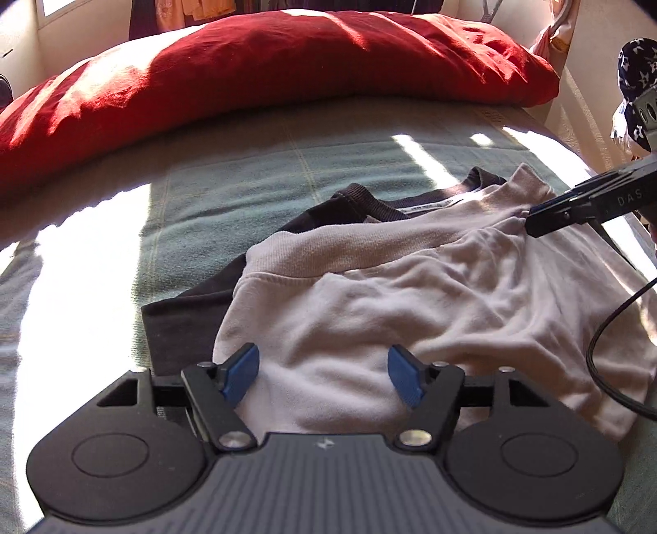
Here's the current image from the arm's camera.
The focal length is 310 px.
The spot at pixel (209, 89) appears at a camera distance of 35.3 centimetres.
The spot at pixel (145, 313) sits 19.2 centimetres from the camera.
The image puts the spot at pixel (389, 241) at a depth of 22.0 centimetres.
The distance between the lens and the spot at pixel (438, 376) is 9.1 centimetres.
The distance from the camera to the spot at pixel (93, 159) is 35.9 centimetres.
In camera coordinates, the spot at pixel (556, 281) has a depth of 20.1 centimetres.
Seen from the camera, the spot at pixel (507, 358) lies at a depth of 14.6 centimetres.
